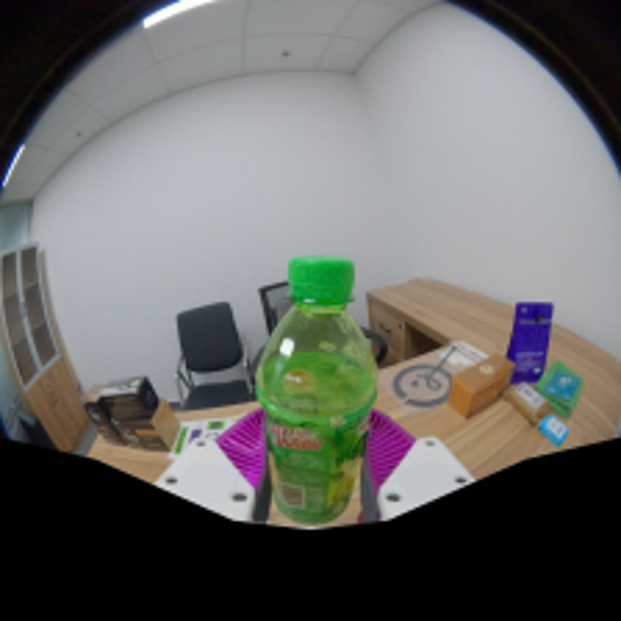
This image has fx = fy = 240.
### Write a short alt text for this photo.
A gripper holds a green drink bottle above a wooden desk in an office.

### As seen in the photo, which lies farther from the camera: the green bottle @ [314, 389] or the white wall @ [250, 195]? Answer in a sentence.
Of the green bottle @ [314, 389] and the white wall @ [250, 195], the camera is farther from the white wall.

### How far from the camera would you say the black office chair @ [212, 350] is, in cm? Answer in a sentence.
The distance from the camera to the black office chair @ [212, 350] comes out to 133.0 centimeters.

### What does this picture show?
It shows a fisheye view of an office with white walls, dark chairs and wooden furniture, with a green bottle in front of the camera and boxes and packets on the desk.

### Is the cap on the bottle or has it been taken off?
The cap is on the bottle.

